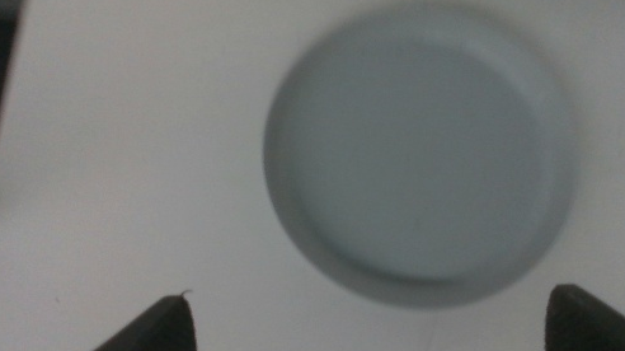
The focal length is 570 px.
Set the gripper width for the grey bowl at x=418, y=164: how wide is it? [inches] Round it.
Around 7 in
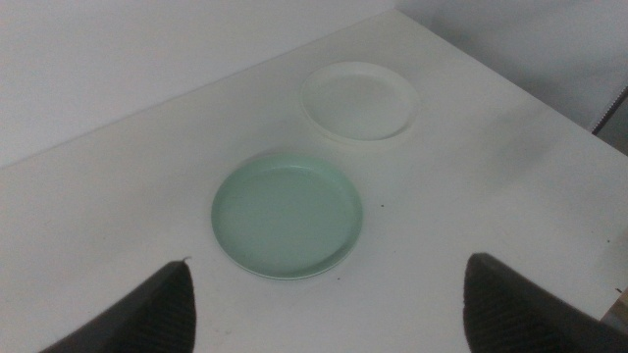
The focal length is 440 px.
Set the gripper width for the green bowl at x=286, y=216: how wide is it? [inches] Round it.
Around 7 in
